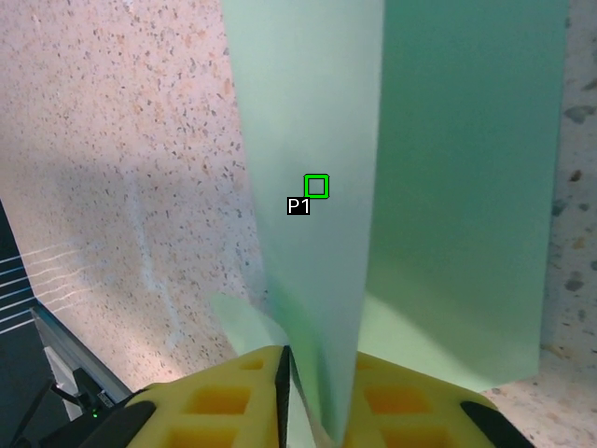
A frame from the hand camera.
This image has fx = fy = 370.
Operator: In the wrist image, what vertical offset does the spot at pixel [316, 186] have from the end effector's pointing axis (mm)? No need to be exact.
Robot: 35 mm up
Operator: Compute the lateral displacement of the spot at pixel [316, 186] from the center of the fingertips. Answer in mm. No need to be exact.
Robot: 3 mm to the right
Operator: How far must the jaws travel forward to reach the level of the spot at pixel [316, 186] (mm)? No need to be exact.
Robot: 35 mm
